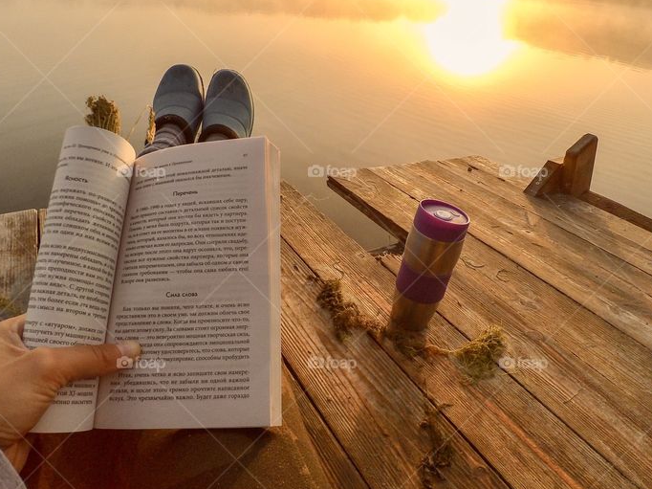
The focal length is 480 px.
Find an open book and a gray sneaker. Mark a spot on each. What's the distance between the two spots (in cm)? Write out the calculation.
Open book: at (162, 280), depth ≈ 40.6 cm
Gray sneaker: at (180, 100), depth ≈ 98.4 cm
Difference across the image ≈ 34.1 cm
Depth difference = 98.4 - 40.6 = 57.8 cm
Straight-line distance = sqrt(difference across the image^2 + depth difference^2) = sqrt(34.1^2 + 57.8^2) = 67.1 cm
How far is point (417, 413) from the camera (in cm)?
53.9
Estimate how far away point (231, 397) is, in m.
0.386
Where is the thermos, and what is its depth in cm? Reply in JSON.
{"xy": [427, 263], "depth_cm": 57.5}
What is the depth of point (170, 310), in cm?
40.2
